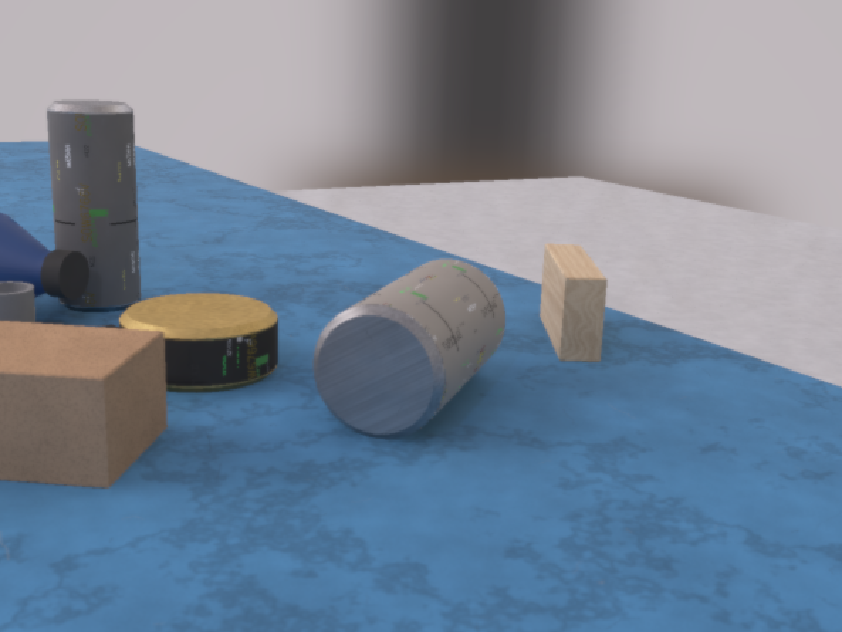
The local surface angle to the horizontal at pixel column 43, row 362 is 0 degrees.
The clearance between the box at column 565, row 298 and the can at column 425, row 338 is 5 centimetres.
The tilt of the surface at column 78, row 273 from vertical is 0 degrees.
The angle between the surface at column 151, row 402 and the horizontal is 90 degrees.
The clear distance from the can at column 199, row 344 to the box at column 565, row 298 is 17 centimetres.
